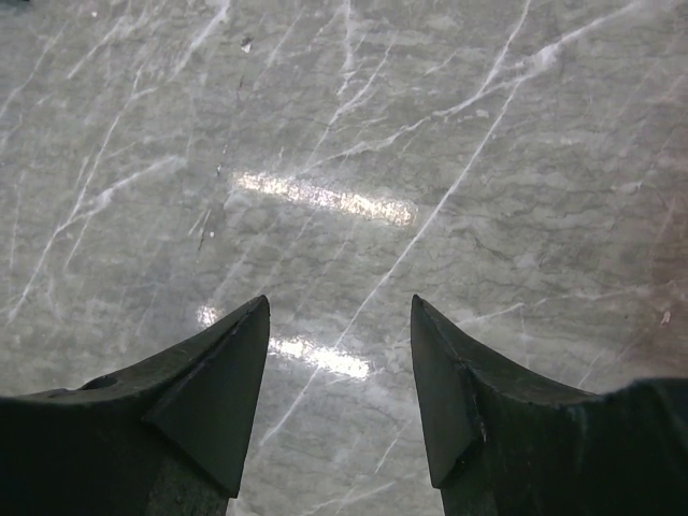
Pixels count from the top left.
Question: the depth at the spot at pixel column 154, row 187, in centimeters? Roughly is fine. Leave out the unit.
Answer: 37

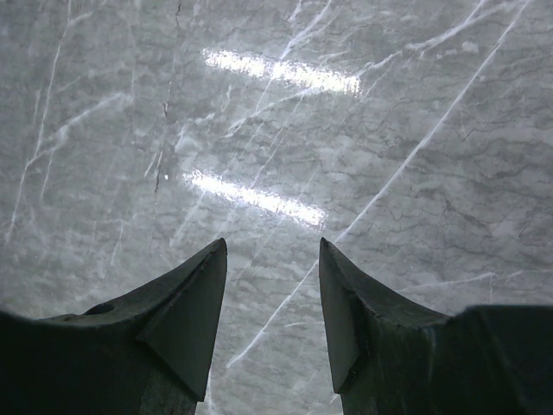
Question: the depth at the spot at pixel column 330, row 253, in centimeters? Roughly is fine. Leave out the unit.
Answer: 12

